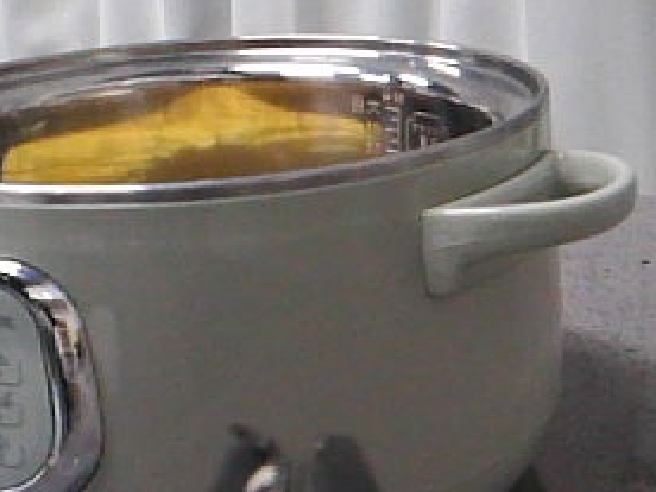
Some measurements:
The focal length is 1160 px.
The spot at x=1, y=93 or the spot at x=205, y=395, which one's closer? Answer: the spot at x=205, y=395
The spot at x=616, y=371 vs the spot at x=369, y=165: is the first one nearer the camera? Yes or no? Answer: no
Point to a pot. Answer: x=236, y=324
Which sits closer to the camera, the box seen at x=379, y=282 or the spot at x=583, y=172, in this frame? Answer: no box in this image
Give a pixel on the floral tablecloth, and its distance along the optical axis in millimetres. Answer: floral tablecloth not found
